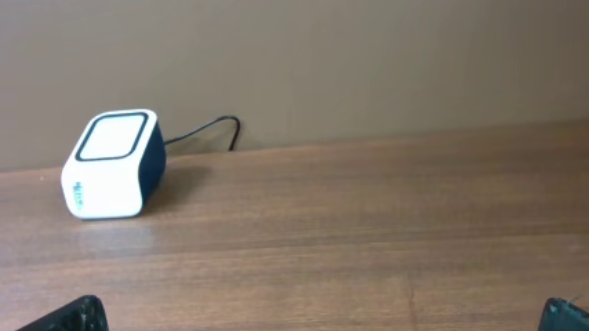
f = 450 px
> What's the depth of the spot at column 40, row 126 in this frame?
65.6 centimeters
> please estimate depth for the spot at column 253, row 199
51.8 centimeters
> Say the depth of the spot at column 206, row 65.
60.2 centimeters
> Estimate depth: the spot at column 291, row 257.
41.3 centimeters
